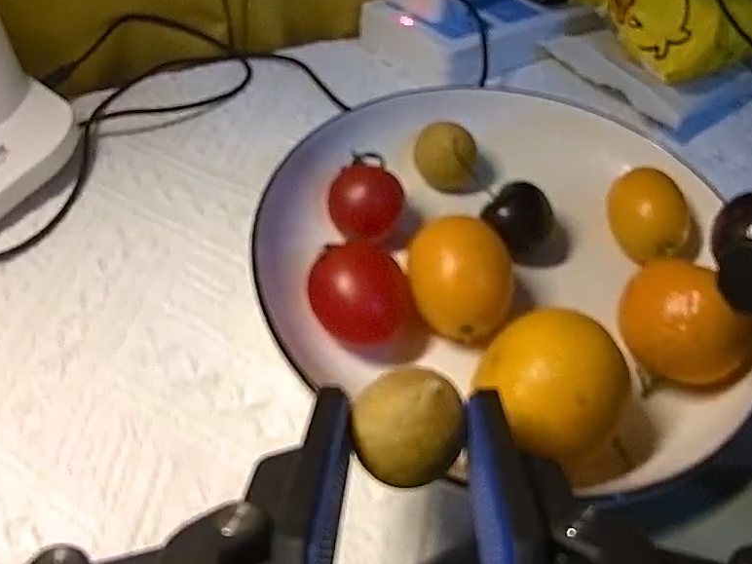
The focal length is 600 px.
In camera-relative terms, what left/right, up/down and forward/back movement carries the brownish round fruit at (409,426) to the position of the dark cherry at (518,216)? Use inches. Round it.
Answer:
Right: 1 inch, then up: 2 inches, then forward: 4 inches
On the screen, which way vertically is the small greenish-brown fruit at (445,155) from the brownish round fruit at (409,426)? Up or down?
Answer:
Up
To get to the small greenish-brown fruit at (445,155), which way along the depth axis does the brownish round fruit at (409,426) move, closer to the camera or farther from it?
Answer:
Farther
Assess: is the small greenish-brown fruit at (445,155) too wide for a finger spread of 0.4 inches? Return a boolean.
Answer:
True
